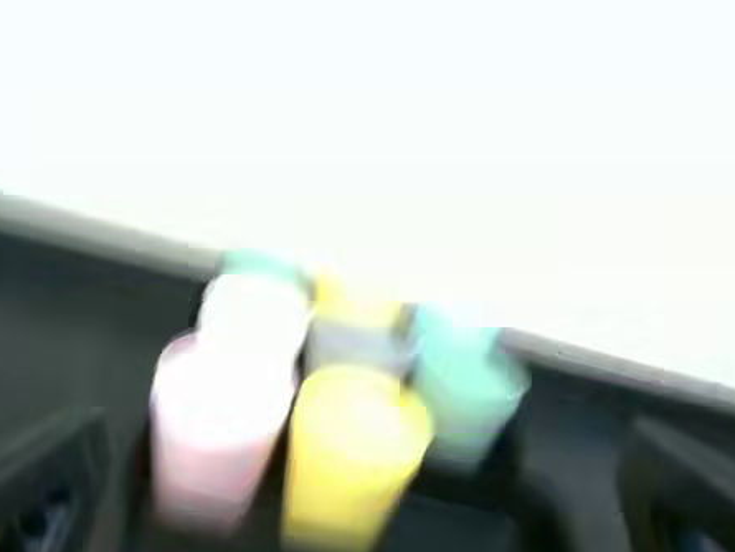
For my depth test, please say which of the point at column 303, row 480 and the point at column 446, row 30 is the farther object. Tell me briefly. That's the point at column 446, row 30.
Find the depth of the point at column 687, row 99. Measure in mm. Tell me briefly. Somewhere near 553 millimeters.
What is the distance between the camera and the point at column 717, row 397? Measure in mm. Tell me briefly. The depth is 652 millimeters.
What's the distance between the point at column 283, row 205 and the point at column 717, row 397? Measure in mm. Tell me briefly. About 557 millimeters, straight-line.
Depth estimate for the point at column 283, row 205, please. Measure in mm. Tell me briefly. Estimated at 579 millimeters.
